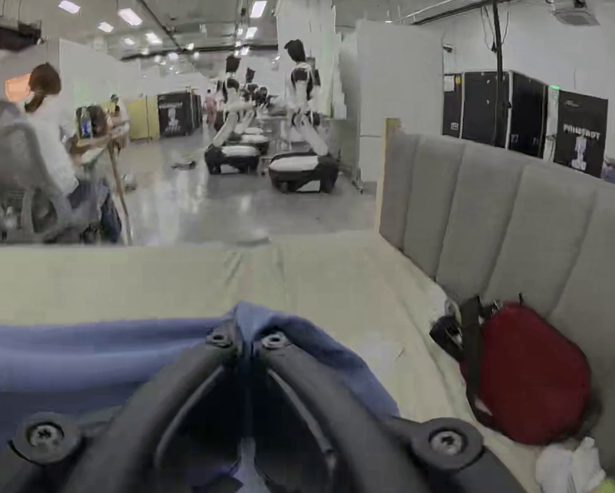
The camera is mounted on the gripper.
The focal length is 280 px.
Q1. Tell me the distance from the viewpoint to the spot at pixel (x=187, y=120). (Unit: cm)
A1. 563

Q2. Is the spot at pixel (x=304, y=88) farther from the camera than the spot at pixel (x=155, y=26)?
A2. Nope.

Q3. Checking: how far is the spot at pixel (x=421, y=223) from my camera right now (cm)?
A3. 73

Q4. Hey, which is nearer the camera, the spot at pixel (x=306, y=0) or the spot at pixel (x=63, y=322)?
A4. spot at pixel (x=63, y=322)

